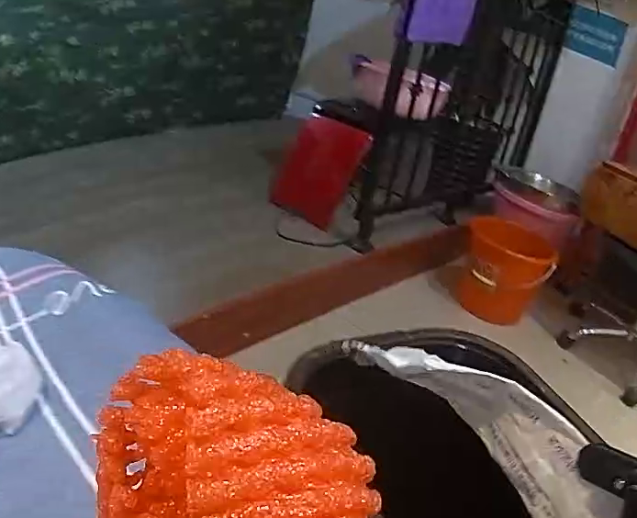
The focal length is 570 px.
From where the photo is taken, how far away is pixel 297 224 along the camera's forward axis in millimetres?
1747

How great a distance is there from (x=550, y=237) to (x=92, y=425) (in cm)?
185.6

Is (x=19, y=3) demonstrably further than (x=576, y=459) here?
Yes

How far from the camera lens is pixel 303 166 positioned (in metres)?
1.78

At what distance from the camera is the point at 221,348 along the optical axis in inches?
51.64

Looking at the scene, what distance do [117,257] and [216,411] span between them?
1394 mm

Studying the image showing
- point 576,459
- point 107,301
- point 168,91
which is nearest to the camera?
point 576,459

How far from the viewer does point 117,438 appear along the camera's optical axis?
0.12m

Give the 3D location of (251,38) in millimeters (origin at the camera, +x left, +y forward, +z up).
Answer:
(312, 2609, 1098)

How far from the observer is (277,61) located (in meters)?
2.78

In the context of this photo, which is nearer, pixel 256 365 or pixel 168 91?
pixel 256 365

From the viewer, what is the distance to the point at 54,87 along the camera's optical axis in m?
2.00

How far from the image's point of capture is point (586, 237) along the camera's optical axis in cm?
194.5

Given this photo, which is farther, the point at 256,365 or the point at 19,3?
the point at 19,3

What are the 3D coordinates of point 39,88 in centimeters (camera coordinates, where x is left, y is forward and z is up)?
(105.5, 196.0, 72.9)

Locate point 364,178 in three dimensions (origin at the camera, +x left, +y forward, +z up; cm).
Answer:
(-12.6, 155.9, 22.6)

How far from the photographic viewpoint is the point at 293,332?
4.802ft

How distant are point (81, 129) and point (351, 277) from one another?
1.33 meters

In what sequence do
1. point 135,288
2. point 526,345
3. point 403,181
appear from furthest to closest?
point 403,181 > point 526,345 > point 135,288

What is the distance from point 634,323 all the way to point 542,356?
37.1 cm

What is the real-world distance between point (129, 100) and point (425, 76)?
4.170 ft

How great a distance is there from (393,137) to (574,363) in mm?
865

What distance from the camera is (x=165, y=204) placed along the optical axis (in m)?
1.75
